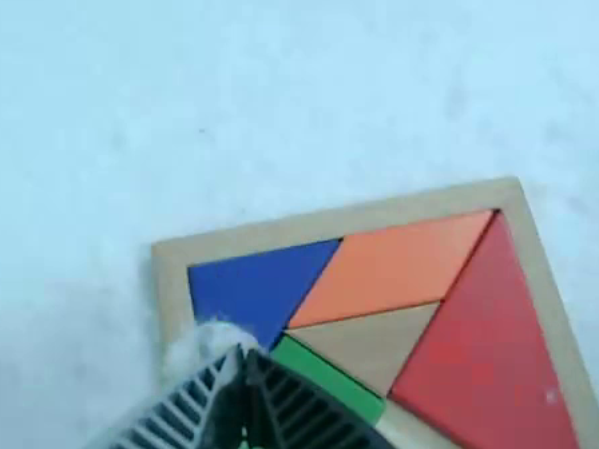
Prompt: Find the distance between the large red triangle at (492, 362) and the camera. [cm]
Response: 16.5 centimeters

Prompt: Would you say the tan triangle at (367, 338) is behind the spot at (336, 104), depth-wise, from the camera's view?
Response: No

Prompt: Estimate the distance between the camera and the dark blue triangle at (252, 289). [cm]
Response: 16.5 centimeters

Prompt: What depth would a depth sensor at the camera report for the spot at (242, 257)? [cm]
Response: 16.8 centimeters

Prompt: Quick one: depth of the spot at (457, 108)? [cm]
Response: 19.2 centimeters

